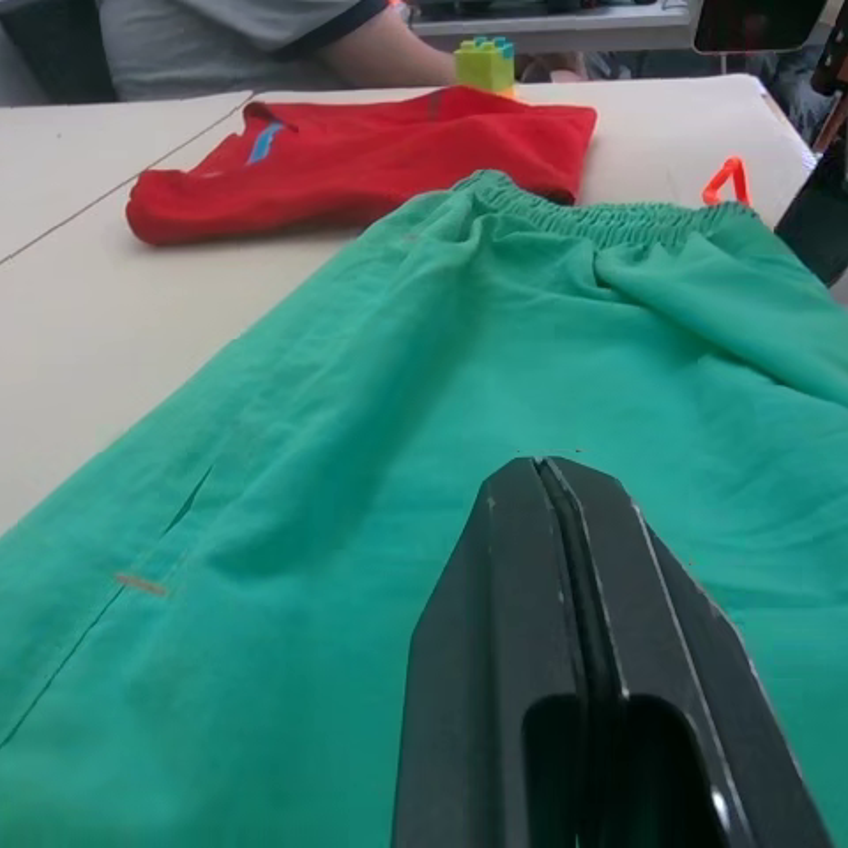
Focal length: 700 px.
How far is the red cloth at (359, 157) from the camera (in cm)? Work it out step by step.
Actual size ≈ 24.1 cm
Edges: (138, 180), (590, 135)
Size in pixels = sqrt((590 - 138)^2 + (180 - 135)^2) = 454 px
Depth = focal length * actual size / size in pixels = 700 * 24.1 / 454 = 37.2 cm
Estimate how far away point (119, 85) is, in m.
0.821
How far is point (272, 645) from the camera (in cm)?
10.3
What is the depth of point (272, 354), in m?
0.180
